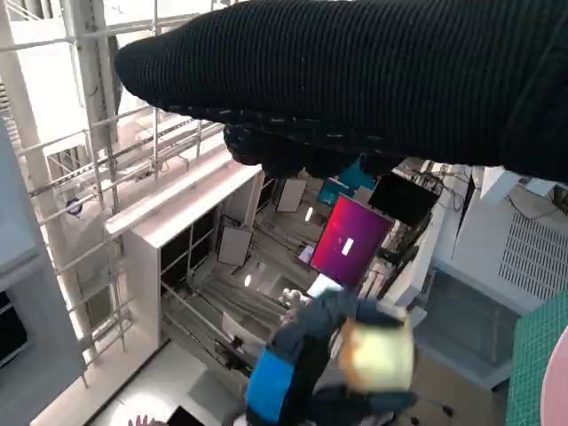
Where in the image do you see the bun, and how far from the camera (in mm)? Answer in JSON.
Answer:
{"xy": [377, 356], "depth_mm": 255}

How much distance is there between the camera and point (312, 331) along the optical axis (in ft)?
0.841

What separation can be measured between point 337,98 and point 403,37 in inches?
0.70

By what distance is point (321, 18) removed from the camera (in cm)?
7.9

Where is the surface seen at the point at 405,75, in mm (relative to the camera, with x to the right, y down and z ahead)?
(26, -28, 74)

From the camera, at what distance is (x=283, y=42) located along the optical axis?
0.263 ft

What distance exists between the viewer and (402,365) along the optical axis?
0.254 metres

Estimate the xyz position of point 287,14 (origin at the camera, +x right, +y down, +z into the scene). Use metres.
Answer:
(0.001, -0.045, 0.081)

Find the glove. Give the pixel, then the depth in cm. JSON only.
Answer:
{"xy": [373, 84], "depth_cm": 7.7}

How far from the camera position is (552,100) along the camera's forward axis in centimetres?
6.3

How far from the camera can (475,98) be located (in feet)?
0.232

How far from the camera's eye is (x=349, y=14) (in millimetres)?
78

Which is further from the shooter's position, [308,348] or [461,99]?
[308,348]

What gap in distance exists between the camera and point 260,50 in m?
0.082

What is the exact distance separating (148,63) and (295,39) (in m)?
0.038

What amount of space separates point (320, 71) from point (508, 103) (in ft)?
0.125

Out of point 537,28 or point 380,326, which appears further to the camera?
point 380,326

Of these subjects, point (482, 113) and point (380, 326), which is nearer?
point (482, 113)
